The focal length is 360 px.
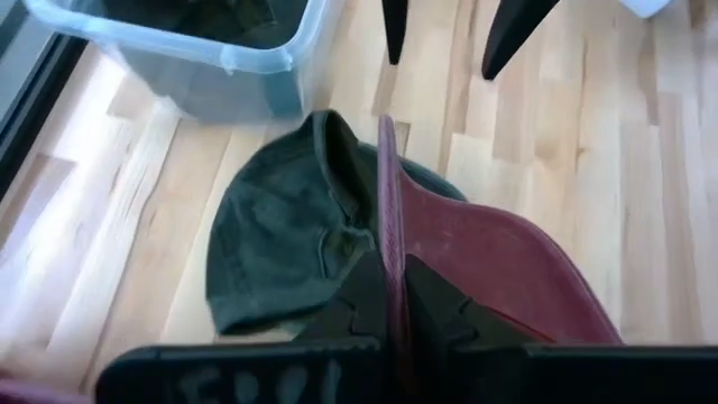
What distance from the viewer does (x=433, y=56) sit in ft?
1.33

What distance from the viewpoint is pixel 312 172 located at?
34.9cm

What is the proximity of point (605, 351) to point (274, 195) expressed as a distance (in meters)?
0.32

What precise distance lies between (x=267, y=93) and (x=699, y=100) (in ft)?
1.54

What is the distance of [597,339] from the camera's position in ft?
0.56

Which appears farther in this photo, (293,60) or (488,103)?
(488,103)

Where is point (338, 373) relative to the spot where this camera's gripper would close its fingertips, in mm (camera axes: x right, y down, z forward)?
(-12, -2, -74)

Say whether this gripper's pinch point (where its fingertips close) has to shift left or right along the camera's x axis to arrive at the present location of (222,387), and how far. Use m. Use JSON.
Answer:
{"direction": "left", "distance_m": 0.024}

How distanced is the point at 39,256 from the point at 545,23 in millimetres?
583

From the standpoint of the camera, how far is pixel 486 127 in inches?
15.08

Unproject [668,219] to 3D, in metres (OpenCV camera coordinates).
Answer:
(0.307, 0.013, 0.361)

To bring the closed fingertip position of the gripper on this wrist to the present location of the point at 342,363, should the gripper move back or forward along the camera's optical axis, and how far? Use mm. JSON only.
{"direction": "back", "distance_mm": 74}

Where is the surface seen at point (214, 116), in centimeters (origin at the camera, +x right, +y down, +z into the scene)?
(-14.5, -8.9, 35.7)

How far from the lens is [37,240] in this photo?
0.33 metres

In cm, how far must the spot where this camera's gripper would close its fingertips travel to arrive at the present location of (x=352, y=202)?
22.3

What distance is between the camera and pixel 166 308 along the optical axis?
318 mm

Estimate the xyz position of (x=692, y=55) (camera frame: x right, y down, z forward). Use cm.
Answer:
(38.8, -17.7, 42.3)

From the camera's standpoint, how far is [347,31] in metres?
0.41

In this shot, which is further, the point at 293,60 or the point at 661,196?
the point at 661,196

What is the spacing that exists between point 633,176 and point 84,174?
21.76 inches

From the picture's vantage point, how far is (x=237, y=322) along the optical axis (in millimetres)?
255

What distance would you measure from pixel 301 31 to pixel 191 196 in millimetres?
200

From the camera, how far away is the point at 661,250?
1.151ft

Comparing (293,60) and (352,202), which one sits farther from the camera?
(352,202)

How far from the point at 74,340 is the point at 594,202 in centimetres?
49.7
